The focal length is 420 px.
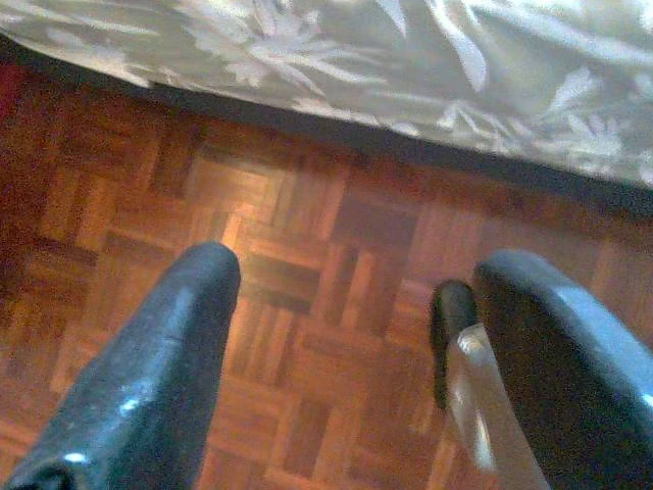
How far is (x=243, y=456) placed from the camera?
684mm

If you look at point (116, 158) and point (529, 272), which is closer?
point (529, 272)

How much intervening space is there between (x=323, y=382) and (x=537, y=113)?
501mm

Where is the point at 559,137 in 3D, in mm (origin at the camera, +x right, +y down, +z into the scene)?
(232, -107, 409)

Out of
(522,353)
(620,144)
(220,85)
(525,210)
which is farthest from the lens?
(525,210)

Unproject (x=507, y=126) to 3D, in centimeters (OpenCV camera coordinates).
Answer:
(18.1, -11.9, 41.3)

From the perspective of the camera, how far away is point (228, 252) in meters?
0.098

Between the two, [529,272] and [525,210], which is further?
[525,210]

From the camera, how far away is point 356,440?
0.670 meters

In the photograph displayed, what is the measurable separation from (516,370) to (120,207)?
0.743 metres

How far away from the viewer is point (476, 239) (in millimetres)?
654

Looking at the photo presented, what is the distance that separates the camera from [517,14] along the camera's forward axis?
27.2 cm

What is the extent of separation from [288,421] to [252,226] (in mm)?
330

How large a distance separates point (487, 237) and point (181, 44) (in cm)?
50.6

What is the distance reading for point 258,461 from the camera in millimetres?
682

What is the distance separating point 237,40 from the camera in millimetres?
375

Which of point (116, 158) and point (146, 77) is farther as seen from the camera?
point (116, 158)

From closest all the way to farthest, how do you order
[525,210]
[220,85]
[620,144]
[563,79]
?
[563,79], [620,144], [220,85], [525,210]

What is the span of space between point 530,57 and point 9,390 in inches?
35.80

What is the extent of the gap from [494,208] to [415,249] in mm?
140

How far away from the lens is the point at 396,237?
66.7cm

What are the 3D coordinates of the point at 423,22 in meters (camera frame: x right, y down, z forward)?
(0.069, -0.161, 0.297)

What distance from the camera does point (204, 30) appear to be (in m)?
0.371
